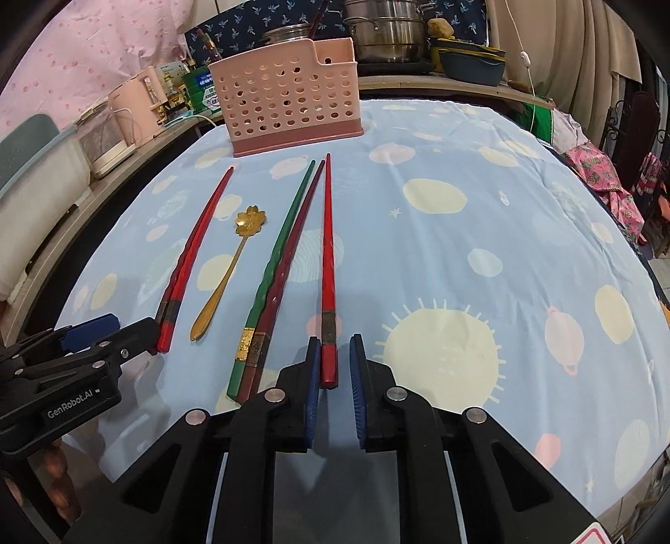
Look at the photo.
[request] Tell me the distance between the camera and pixel (467, 260). No need to be exact. Tell me briefly.
[reply] About 15 cm.
[request] Which of pixel (360, 294) and pixel (364, 207) is at the front, depth-wise? Tell me briefly.
[reply] That would be pixel (360, 294).
[request] Checking: how far is pixel (384, 372) from my camera right now? No need to be exact. Tell me briefly.
[reply] Maybe 9 cm.
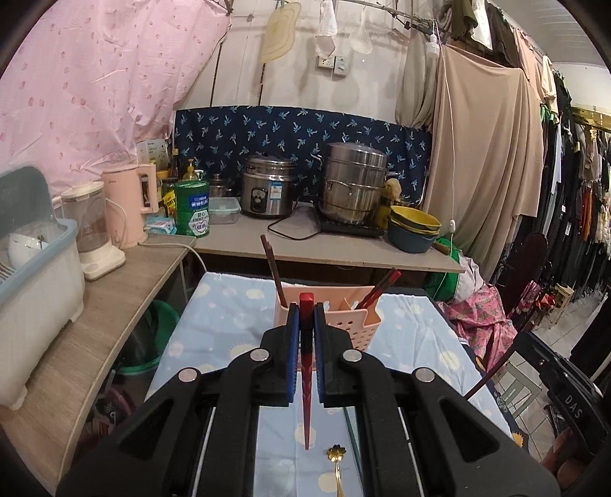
[request] Tell me the distance between the camera and pixel (166, 127). No need to be exact. Tell me briefly.
[reply] About 97 cm.
[request] Which of pixel (388, 150) and pixel (122, 285) is at the front, depth-wise? Tell me briefly.
[reply] That would be pixel (122, 285).
[request] Checking: how far is pixel (269, 66) from my camera right now? No need to be exact. Tell me briefly.
[reply] Maybe 102 cm.
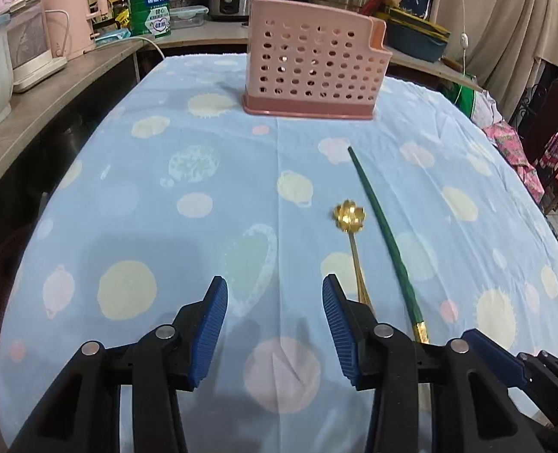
[request] Tell me the distance between the camera and pixel (447, 280). No need to be exact. Tell me briefly.
[reply] About 19 cm.
[request] Which of pixel (63, 182) and pixel (89, 293) is at the front, depth-wise? Tell me briefly.
[reply] That would be pixel (89, 293).
[request] Checking: how far is pixel (227, 175) from my camera right now? No need to be exact. Tell me briefly.
[reply] Maybe 23 cm.
